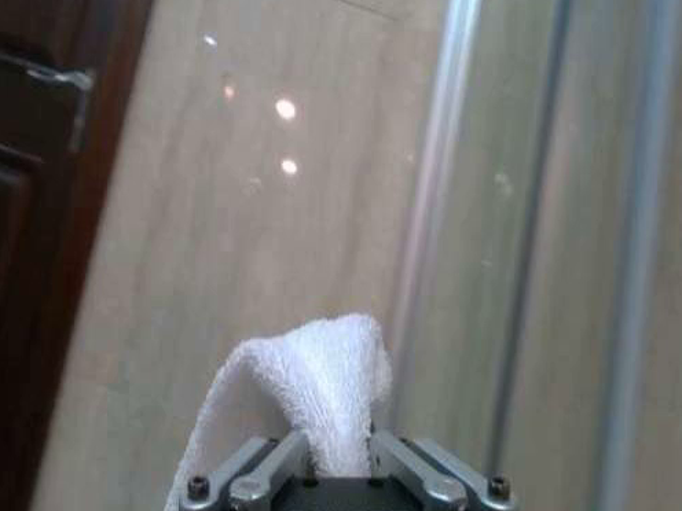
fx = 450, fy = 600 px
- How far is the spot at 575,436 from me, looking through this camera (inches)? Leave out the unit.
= 28.8
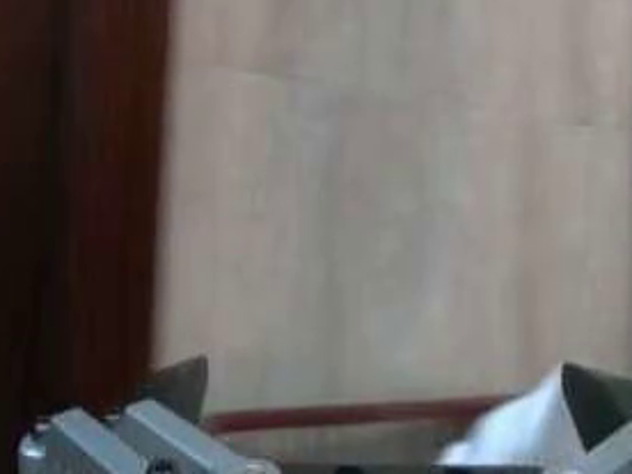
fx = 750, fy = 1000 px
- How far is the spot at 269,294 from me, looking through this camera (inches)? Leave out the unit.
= 24.3
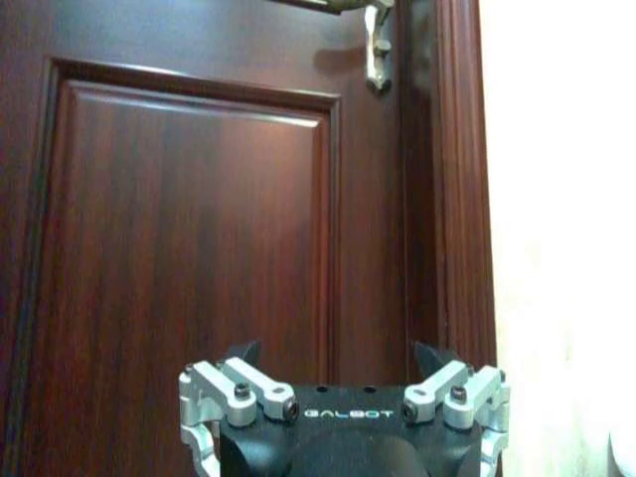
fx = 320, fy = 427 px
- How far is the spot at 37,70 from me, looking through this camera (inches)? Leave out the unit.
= 18.2
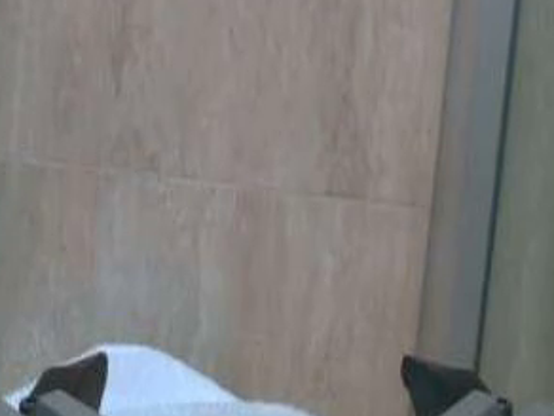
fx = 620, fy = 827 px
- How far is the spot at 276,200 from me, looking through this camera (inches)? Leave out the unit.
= 18.3
